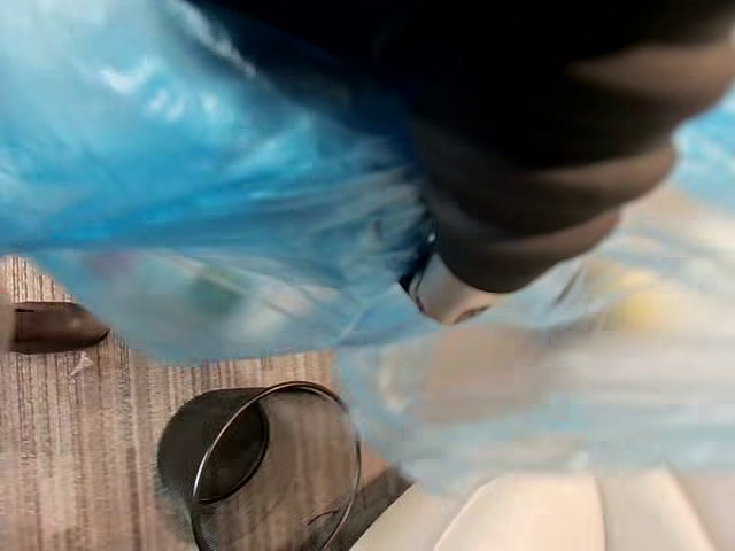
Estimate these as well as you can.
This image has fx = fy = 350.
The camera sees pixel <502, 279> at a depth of 7.6 centimetres.
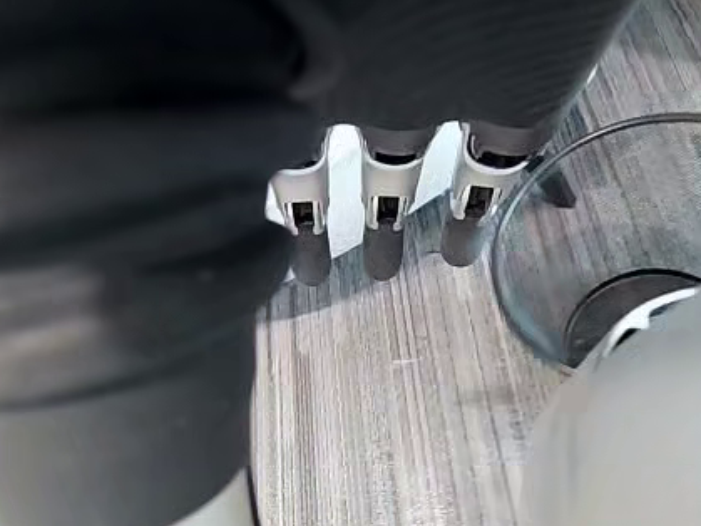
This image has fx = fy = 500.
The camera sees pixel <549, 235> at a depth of 65.6 centimetres.
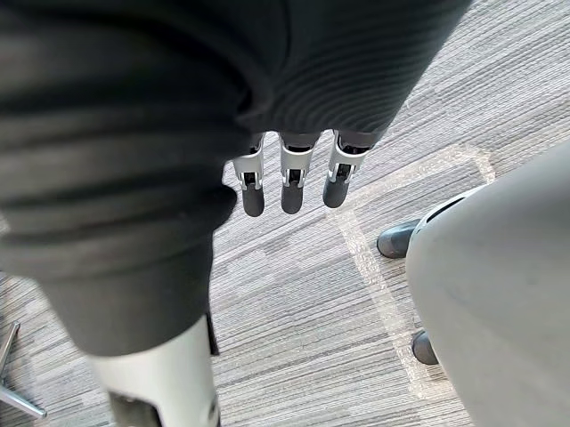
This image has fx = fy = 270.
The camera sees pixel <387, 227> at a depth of 53.7 centimetres.
